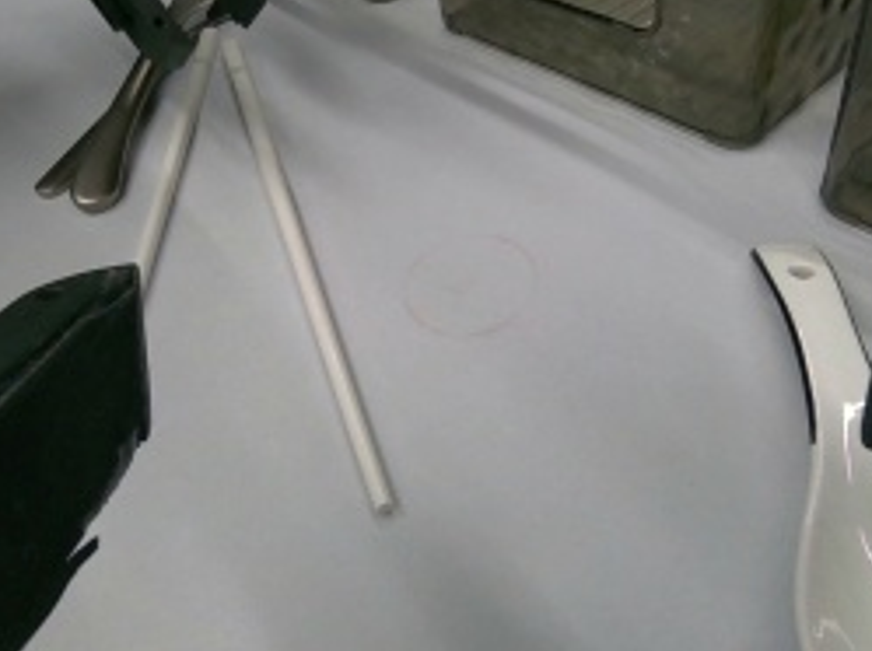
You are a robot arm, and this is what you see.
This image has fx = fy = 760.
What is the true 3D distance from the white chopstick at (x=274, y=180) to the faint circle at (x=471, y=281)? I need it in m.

That's roughly 0.091 m.

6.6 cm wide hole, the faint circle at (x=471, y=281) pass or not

yes

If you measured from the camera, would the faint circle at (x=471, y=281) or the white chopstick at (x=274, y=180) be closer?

The closer one is the faint circle.

